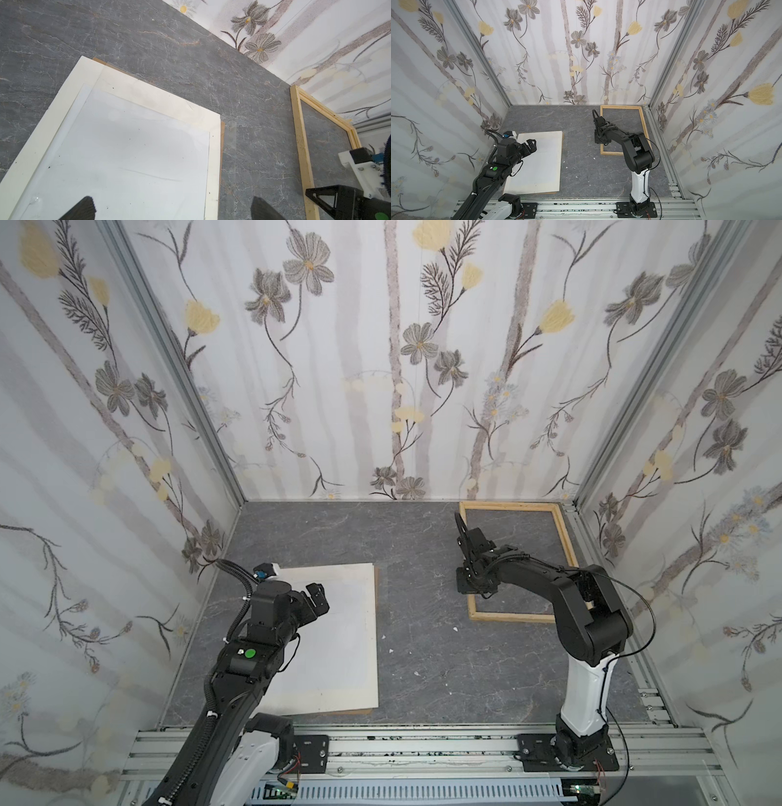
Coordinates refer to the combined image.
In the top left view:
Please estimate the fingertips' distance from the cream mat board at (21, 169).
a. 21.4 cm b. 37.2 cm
a
